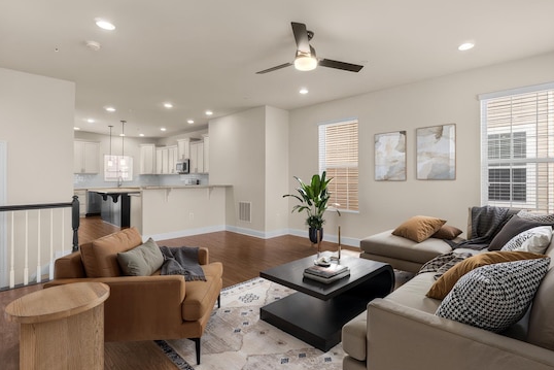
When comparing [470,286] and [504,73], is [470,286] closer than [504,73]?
Yes

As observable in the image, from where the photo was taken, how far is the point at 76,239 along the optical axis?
11.9 feet

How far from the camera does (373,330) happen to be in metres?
1.45

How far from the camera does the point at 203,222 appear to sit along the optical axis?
673cm

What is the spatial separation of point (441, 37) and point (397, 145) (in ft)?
6.34

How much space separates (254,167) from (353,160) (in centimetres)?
208

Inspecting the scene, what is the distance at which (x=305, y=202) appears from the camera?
236 inches

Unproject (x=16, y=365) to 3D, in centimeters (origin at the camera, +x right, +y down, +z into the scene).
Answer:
(-178, 124, 214)

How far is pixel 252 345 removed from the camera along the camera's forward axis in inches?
88.1

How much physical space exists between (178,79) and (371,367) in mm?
4407

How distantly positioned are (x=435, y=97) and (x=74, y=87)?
5.44 metres

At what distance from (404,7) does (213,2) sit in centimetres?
166

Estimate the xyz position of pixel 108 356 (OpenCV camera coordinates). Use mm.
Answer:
(-1181, 1205, 2159)

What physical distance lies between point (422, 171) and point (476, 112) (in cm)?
107

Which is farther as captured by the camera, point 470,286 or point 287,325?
point 287,325

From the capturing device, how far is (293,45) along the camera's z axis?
3.28 meters

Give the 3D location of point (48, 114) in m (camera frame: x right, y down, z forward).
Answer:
(-3.22, -1.00, 4.34)

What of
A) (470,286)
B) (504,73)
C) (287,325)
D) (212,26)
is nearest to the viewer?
(470,286)

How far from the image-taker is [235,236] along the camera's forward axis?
632 centimetres

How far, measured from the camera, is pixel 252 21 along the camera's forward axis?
277 cm

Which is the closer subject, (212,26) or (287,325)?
(287,325)

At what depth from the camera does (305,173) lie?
6137 millimetres

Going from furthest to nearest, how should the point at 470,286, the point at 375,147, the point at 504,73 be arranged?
the point at 375,147 > the point at 504,73 > the point at 470,286
